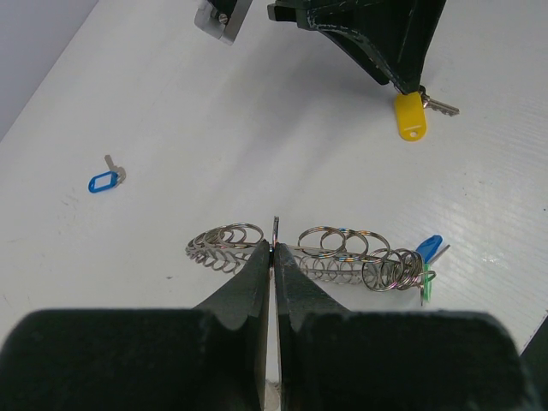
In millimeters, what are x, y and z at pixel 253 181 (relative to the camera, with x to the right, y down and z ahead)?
(-23, -30, 339)

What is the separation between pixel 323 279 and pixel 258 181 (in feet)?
0.385

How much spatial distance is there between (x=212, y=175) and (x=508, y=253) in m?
0.273

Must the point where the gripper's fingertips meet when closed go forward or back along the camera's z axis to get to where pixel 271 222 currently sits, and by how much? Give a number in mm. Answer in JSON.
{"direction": "forward", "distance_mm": 170}

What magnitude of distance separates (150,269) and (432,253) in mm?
277

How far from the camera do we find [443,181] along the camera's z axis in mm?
271

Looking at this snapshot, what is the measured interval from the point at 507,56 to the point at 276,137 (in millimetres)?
210

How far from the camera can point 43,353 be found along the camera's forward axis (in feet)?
0.104

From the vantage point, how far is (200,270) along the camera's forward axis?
0.335 meters

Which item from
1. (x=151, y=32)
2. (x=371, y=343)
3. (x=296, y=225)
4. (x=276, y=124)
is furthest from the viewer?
(x=151, y=32)

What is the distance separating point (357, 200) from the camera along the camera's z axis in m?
0.294

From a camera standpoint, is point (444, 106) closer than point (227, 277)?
Yes

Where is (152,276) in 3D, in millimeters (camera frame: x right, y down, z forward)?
(-130, 70, 355)

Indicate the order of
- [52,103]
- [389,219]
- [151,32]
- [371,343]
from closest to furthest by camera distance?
[371,343] → [389,219] → [151,32] → [52,103]

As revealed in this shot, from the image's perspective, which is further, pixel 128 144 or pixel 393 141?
pixel 128 144

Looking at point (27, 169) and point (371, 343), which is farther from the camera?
point (27, 169)

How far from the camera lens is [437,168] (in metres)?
0.275

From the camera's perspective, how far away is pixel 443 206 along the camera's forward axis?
26.6 cm

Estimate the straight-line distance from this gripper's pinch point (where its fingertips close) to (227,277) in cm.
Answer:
18.5

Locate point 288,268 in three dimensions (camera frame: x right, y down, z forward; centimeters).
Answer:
(0.4, 1.9, 11.0)

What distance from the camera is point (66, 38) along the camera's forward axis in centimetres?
53.8

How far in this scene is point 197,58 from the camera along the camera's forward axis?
418 mm

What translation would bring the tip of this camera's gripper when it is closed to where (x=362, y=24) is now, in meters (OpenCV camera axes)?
(0.058, -0.139, 0.068)

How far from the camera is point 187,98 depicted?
1.332 ft

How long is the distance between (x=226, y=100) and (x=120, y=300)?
0.251 metres

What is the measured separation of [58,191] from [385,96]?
42.9cm

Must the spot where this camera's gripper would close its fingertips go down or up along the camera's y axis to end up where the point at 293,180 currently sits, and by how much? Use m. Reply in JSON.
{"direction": "up", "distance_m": 0.046}
